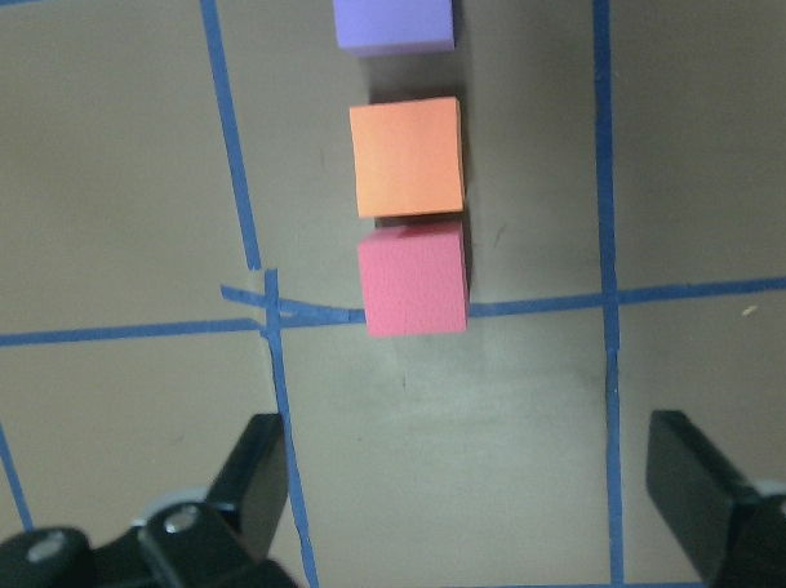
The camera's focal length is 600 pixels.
<question>Which direction along each gripper axis, and how far, to get the fingertips on the orange block located at column 405, row 142? Round it. Answer in a sentence.</question>
<answer>Using the gripper's own axes, the move from the fingertips to the orange block located at column 405, row 142 is 3 centimeters left, 7 centimeters up and 19 centimeters forward.</answer>
<question>Which direction along each gripper axis, and how far, to get the fingertips on the purple block located at column 391, row 10? Round it. Answer in a sentence.</question>
<answer>Using the gripper's own axes, the move from the fingertips to the purple block located at column 391, row 10 is 3 centimeters left, 14 centimeters up and 18 centimeters forward.</answer>
